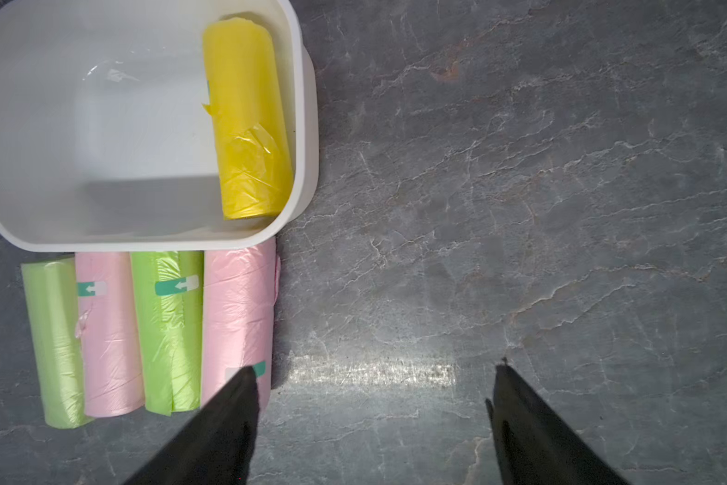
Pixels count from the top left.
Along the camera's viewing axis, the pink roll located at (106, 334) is 237 mm out.
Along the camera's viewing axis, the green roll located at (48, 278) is 240 mm out.
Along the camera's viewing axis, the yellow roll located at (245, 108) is 211 mm out.
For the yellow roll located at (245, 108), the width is 48 mm.
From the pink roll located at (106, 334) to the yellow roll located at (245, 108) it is 194 mm.
